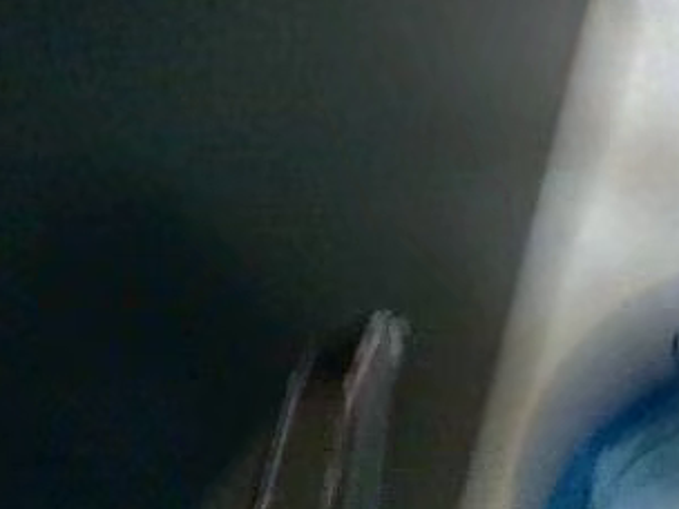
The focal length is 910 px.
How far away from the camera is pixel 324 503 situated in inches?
3.07

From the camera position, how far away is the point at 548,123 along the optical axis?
0.853 m

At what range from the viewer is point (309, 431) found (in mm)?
85

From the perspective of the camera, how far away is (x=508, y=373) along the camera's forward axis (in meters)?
0.840

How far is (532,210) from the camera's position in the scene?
0.846m

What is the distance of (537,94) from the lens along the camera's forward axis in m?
0.822

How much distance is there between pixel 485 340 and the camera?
0.798m

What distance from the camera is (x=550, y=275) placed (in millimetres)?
875

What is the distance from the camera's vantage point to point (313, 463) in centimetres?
8.2
